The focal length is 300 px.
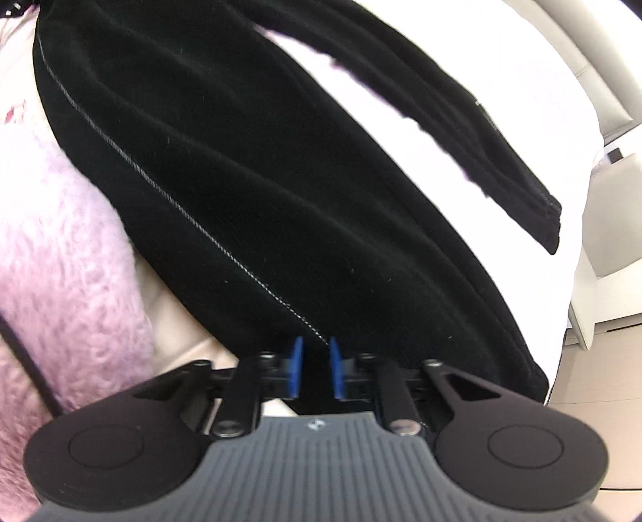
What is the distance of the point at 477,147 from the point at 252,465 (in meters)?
0.37

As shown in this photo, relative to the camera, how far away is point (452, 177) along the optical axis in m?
0.27

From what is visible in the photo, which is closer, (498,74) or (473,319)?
(473,319)

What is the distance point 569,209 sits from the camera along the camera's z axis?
37.6cm

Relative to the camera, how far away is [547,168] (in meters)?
0.37

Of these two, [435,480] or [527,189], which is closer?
[435,480]

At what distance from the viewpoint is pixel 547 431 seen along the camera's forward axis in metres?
0.04

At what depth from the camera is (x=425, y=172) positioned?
252 millimetres

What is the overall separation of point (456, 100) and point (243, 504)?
16.22 inches

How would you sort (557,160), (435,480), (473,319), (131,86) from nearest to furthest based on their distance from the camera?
1. (435,480)
2. (131,86)
3. (473,319)
4. (557,160)

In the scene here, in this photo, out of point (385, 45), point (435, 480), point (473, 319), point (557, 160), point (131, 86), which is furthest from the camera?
point (557, 160)

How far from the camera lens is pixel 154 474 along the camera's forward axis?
0.125 feet

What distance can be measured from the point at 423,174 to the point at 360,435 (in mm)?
247

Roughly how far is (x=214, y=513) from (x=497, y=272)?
1.004ft

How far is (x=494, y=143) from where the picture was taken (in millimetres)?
310

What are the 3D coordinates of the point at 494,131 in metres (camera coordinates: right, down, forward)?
(0.239, -0.184, 0.317)

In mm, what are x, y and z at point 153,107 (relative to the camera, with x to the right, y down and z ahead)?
(-101, -99, 144)

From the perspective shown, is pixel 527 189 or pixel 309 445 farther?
pixel 527 189

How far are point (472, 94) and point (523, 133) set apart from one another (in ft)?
0.42

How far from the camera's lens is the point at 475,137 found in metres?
0.30

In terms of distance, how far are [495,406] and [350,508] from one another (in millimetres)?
45

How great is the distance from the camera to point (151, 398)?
2.67 inches

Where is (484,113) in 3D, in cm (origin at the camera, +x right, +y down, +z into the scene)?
(23.4, -21.6, 32.5)
